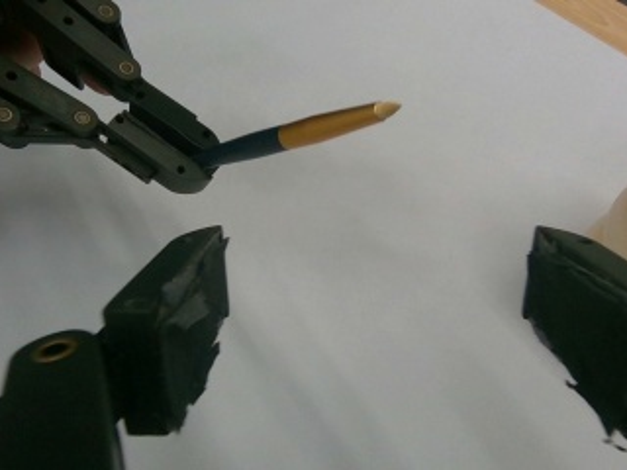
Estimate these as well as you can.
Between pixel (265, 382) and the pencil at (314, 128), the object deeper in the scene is pixel (265, 382).
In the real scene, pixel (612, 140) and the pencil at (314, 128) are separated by 0.26 m, point to point.
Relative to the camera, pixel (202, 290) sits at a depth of 0.08 m.
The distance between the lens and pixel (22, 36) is 0.17 m.
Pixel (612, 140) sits 0.28 m from the camera.
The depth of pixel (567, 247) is 0.08 m.
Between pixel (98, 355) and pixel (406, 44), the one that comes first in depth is pixel (98, 355).
